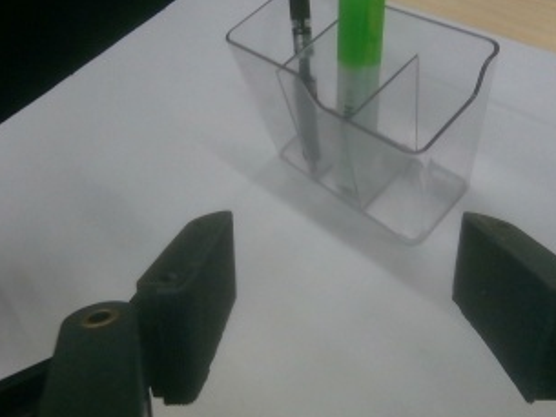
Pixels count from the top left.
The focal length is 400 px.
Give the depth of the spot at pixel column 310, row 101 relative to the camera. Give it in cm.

About 19.3 cm

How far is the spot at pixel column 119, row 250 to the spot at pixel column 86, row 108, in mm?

About 179 mm

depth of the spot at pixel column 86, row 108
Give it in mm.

About 397 mm

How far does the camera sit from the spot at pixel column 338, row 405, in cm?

About 19.9 cm

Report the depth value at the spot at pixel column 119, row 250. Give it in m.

About 0.292 m

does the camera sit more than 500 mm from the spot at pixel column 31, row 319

No

